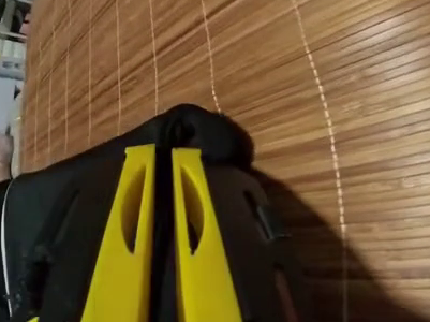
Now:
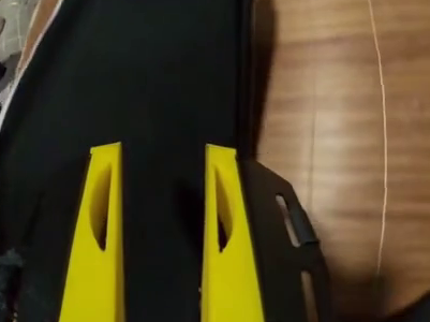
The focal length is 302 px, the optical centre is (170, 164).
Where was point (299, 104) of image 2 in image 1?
out of view
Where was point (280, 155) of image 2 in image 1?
out of view
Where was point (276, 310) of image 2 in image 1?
on the gripper
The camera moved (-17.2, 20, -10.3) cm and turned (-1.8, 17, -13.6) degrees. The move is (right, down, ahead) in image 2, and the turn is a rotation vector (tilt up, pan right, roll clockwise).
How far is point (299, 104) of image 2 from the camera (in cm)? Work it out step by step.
Match in image 1: out of view, so can't triangulate
Depth by eye ≈ 27.0 cm
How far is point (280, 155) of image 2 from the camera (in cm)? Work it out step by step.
Match in image 1: out of view, so can't triangulate
Depth by eye ≈ 27.3 cm
